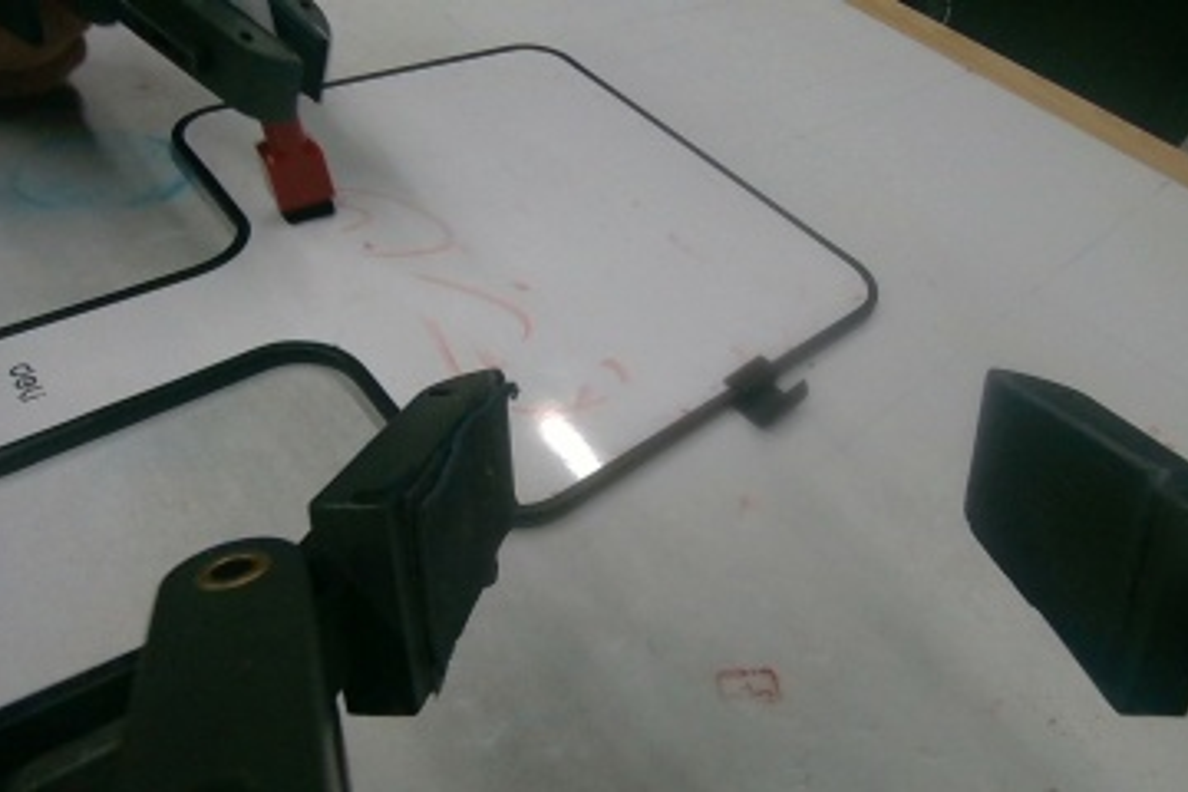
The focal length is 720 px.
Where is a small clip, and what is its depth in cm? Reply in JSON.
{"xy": [763, 394], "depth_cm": 20.7}
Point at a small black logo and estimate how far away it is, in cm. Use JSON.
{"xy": [21, 381], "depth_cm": 16.8}
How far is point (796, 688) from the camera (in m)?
0.16
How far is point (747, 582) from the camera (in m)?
0.17
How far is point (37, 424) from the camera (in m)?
0.16
